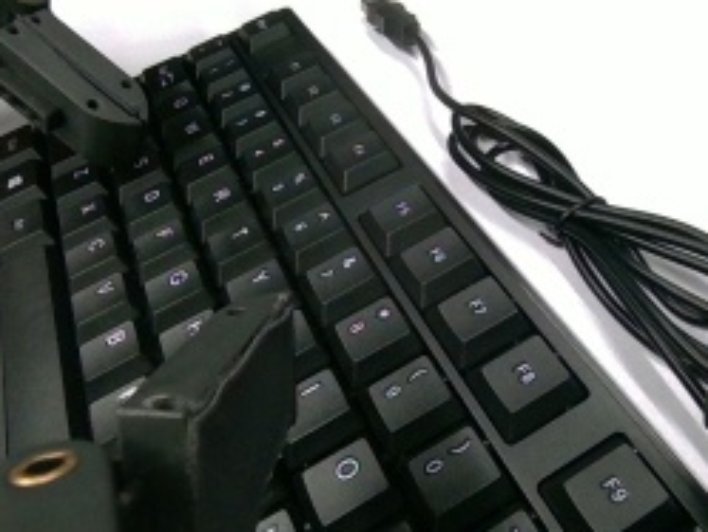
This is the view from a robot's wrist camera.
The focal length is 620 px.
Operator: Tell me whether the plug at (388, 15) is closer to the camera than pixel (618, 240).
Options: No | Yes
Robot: No
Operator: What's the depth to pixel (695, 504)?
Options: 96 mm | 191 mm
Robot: 96 mm
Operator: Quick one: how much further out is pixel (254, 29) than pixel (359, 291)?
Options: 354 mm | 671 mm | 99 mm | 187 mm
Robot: 99 mm
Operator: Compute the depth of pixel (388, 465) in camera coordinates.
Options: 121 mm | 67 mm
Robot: 121 mm
